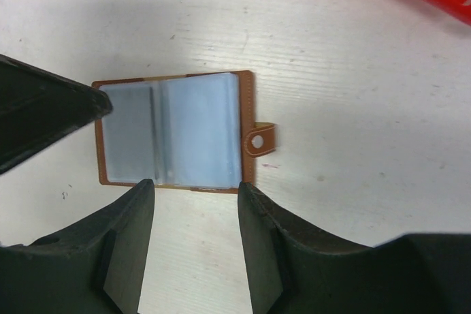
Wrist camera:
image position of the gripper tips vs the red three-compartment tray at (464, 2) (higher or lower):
lower
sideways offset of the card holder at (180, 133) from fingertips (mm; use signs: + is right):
-15
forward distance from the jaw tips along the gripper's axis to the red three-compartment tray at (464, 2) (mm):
89
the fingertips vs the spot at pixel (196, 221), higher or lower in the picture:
higher
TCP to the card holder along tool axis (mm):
98
